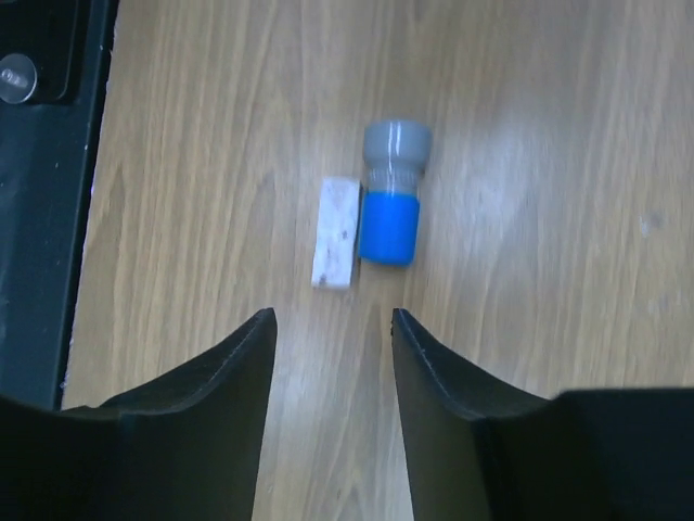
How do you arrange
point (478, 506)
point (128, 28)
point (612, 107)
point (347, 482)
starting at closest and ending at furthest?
1. point (478, 506)
2. point (612, 107)
3. point (347, 482)
4. point (128, 28)

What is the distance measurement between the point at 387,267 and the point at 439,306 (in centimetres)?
3.3

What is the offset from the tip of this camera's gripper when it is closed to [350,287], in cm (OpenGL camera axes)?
(0.7, 0.7, -7.7)

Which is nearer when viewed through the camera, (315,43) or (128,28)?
(315,43)

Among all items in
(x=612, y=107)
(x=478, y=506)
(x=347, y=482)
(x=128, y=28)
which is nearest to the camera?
(x=478, y=506)

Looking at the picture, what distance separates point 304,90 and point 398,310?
14.2 cm

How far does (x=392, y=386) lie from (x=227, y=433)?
0.144 metres

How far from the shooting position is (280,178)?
9.18 inches

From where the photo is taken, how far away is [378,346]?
0.223 m

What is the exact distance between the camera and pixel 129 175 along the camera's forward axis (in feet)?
0.820

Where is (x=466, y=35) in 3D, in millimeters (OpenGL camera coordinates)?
(60, 116, -215)

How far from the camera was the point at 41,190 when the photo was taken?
0.857 ft

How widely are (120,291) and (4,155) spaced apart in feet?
0.388

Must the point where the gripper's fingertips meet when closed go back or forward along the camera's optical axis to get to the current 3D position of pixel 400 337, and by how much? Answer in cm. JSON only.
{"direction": "back", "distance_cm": 2.7}

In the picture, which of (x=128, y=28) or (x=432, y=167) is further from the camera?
(x=128, y=28)

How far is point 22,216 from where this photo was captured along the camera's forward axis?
0.263 m

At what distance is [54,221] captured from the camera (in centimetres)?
26.0

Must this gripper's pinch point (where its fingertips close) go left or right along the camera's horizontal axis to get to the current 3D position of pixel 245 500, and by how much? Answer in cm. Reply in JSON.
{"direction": "left", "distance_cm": 2.0}

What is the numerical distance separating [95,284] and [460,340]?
21.4 cm

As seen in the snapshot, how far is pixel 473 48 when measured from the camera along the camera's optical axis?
0.214 meters

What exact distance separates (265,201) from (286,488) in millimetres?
159

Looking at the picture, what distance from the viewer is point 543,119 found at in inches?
8.21

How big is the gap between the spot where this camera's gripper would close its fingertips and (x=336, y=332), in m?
0.080

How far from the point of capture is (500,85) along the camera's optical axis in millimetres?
212

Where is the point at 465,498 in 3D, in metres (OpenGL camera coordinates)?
(0.018, -0.036, -0.064)

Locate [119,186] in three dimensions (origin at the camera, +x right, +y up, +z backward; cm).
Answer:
(-13.7, 4.5, -25.1)
